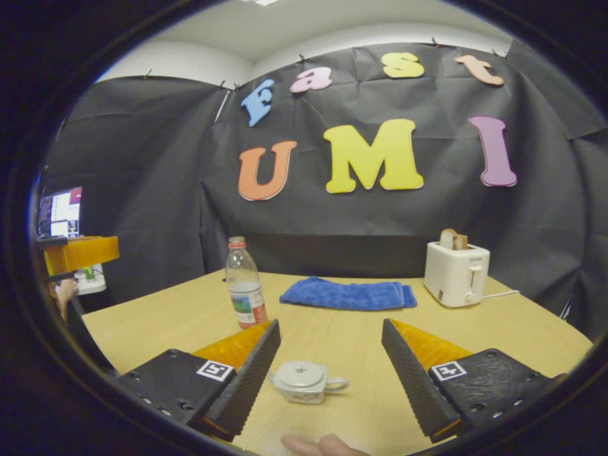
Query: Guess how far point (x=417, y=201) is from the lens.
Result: Depth: 645 mm.
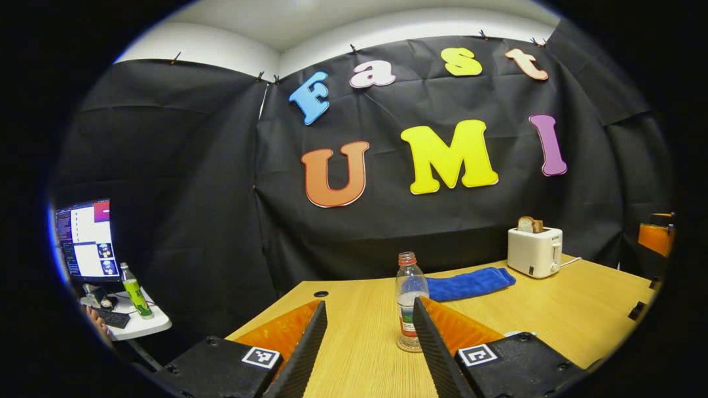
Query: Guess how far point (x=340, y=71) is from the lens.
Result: Depth: 900 mm.
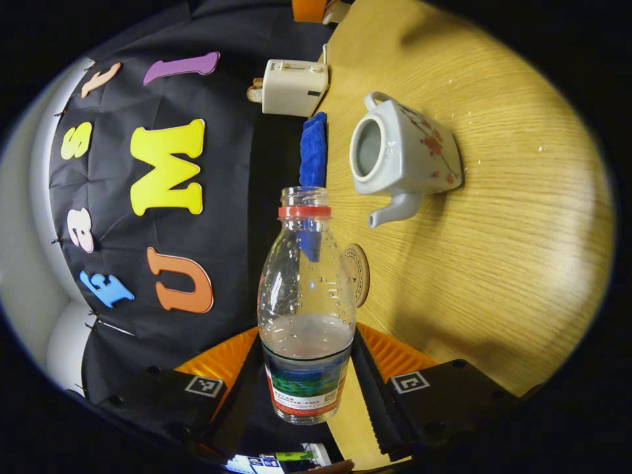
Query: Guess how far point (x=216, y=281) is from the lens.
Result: Depth: 622 mm.
